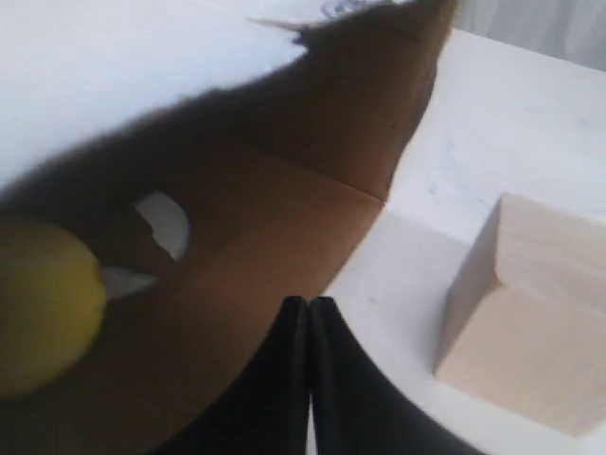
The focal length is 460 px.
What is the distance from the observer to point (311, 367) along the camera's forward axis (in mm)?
90

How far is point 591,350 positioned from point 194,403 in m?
0.135

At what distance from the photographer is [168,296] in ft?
0.668

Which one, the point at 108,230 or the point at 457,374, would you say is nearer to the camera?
the point at 457,374

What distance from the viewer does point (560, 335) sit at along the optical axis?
152 millimetres

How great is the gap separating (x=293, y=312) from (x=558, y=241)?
0.421 feet

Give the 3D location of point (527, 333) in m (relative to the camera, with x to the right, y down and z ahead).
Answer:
(0.075, 0.042, 0.156)

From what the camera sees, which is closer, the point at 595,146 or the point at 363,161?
the point at 363,161

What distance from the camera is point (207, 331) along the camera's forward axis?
19.3 centimetres

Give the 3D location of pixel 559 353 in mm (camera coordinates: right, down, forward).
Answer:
(85, 48, 156)

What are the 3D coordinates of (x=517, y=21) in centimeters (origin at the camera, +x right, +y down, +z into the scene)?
(80.7, -69.2, 176.1)

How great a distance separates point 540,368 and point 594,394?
2.0 centimetres

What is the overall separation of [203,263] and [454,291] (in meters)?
0.119

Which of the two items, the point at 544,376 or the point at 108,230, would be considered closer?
the point at 544,376

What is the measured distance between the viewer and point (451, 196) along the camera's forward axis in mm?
308

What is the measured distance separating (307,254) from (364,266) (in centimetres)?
3.1

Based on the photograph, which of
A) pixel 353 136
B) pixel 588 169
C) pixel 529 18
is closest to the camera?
pixel 353 136

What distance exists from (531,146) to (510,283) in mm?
270

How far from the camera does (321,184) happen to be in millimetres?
283

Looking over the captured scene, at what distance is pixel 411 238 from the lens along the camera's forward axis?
268 mm

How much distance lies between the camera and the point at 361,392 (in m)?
0.075

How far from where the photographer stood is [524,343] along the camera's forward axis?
0.159 metres

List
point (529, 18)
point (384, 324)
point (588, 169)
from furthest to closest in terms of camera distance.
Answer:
point (529, 18) > point (588, 169) > point (384, 324)
